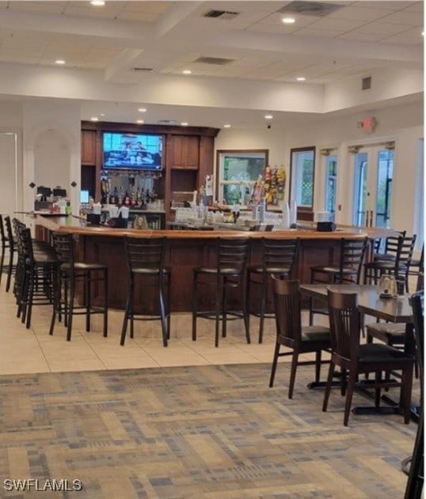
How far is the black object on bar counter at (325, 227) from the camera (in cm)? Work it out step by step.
Opposite edges: (316, 226), (335, 226)
Physical size ≈ 22.4 cm
Size in pixels = 335 - 316 = 19 px
Focal length ≈ 690 px
Depth = focal length * physical size / size in pixels = 690 * 22.4 / 19 = 813.5 cm
